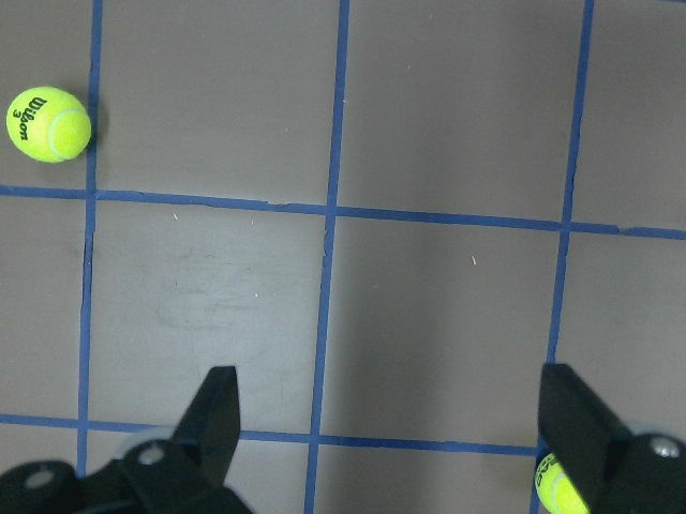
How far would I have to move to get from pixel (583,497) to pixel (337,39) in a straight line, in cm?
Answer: It's about 46.4 centimeters.
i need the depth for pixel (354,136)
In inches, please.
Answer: Depth: 19.6 inches.
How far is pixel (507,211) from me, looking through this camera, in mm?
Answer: The depth is 508 millimeters.
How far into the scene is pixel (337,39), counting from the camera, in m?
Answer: Pixel (337,39) sits about 0.489 meters away.
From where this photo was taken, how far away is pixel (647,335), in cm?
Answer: I'd say 52.2 centimeters.
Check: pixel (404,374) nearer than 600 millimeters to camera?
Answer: Yes
